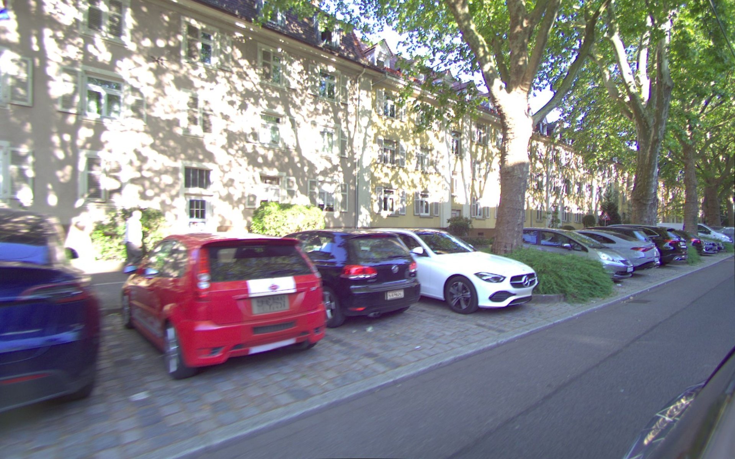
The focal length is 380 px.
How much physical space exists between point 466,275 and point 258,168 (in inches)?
527

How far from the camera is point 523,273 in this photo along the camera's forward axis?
21.8ft

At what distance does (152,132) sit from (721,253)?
30.2 metres

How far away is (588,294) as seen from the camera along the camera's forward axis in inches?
327

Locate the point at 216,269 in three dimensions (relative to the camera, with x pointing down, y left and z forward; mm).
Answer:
(410, 1412, 3674)

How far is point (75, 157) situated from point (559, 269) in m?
15.6

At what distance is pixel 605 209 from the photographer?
145 feet

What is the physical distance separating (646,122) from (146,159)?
22191 millimetres

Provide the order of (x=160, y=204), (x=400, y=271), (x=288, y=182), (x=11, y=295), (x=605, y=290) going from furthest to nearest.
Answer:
(x=288, y=182) → (x=160, y=204) → (x=605, y=290) → (x=400, y=271) → (x=11, y=295)

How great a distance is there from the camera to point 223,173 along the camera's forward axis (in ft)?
54.9

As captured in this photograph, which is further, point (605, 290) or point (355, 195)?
point (355, 195)

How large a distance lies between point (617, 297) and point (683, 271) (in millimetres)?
7428

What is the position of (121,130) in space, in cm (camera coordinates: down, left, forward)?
(-341, 903, 1421)

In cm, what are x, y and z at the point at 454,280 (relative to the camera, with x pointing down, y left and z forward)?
(96, -166, 687)

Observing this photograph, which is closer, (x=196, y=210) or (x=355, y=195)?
(x=196, y=210)

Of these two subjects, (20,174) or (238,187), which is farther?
(238,187)

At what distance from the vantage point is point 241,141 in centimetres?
1725

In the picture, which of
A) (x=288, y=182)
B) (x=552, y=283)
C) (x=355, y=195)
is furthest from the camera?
(x=355, y=195)

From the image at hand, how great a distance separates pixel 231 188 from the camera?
55.6 feet

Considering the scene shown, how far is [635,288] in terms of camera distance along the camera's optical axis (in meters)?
9.61

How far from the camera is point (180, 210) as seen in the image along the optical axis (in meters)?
15.6

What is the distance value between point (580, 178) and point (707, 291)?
3868cm

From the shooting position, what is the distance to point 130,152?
47.3ft
